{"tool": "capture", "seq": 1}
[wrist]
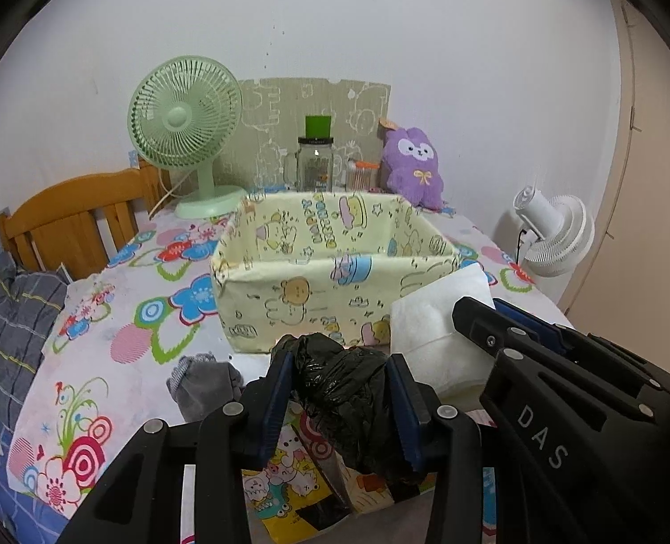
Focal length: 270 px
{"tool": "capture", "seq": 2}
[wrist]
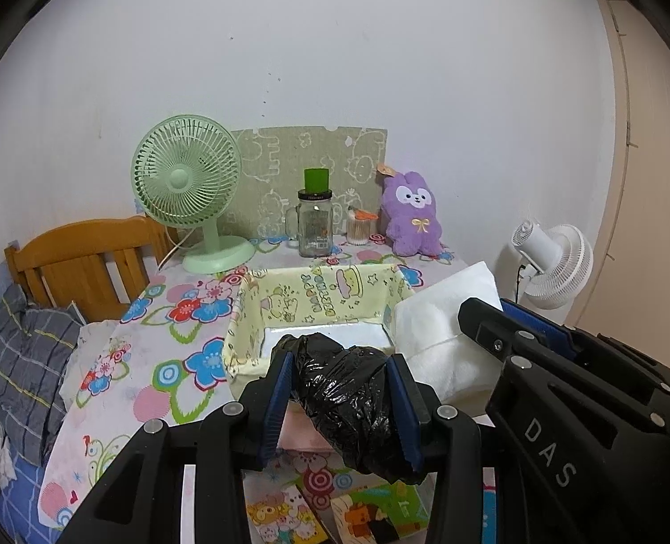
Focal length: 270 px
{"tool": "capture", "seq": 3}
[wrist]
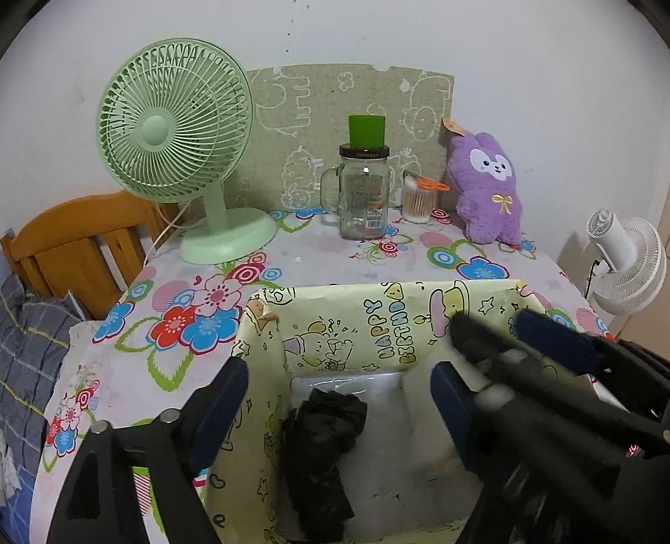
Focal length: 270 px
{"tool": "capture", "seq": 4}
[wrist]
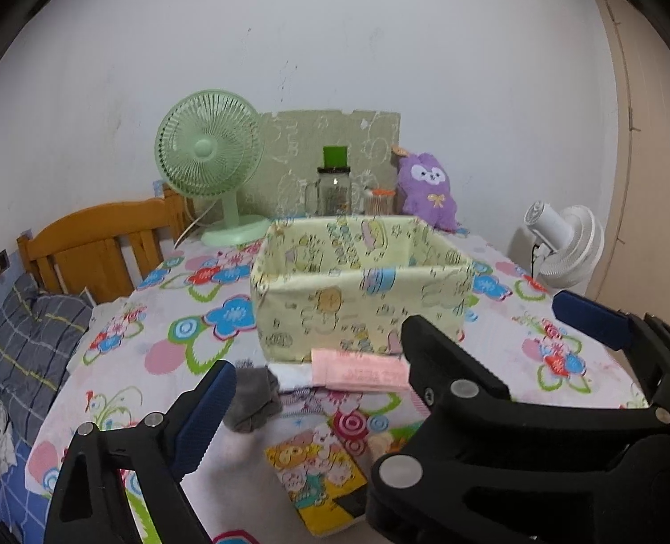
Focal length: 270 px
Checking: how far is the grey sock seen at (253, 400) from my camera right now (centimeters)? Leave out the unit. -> 17.8
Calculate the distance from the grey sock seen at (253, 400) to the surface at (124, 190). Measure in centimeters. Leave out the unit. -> 78.6
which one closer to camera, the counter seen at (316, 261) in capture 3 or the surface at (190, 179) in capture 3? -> surface at (190, 179) in capture 3
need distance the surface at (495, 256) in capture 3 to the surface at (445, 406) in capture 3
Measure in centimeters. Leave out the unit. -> 37.4
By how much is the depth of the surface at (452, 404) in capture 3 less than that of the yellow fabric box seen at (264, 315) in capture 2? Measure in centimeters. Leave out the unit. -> 27.6
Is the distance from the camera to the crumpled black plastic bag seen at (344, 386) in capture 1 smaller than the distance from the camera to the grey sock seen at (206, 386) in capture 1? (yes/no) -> yes
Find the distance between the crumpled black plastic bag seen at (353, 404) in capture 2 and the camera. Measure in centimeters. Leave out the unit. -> 9.8
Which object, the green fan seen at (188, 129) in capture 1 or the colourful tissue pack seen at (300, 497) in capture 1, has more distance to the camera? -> green fan
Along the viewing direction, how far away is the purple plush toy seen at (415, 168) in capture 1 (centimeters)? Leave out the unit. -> 55.7
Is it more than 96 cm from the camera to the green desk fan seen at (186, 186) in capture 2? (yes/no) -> no
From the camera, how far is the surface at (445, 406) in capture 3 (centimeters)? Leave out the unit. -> 8.2
